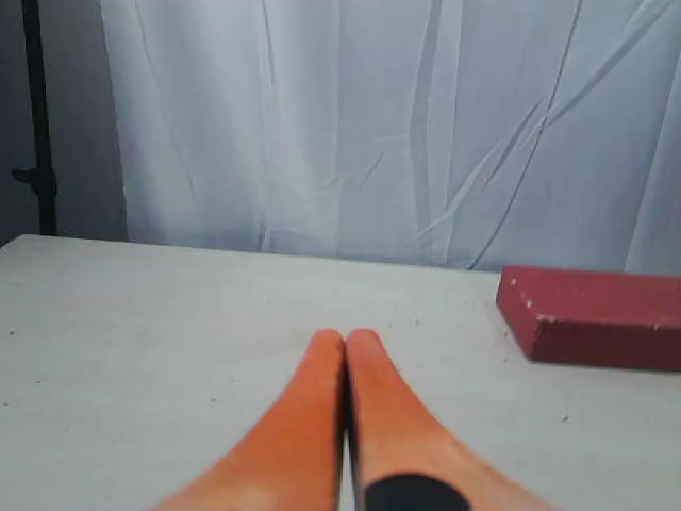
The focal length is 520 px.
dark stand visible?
Yes.

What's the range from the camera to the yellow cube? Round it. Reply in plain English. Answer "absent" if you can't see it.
absent

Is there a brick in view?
Yes.

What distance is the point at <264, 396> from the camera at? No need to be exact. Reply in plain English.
I'd say 454mm.

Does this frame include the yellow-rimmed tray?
No.

